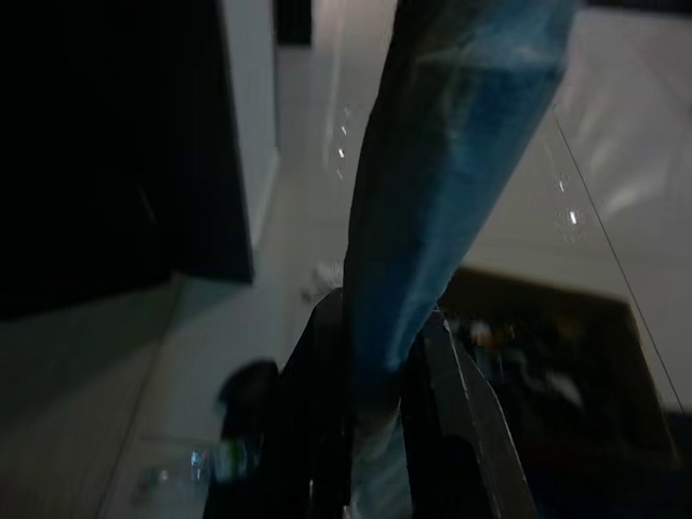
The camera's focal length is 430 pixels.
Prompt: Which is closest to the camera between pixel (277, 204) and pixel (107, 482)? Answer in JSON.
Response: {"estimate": "pixel (107, 482)"}

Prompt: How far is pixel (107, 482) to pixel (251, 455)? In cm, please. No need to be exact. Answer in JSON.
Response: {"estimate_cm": 22}

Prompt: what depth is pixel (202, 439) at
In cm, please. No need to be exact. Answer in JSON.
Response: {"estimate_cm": 70}

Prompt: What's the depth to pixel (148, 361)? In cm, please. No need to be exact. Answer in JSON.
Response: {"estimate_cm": 78}

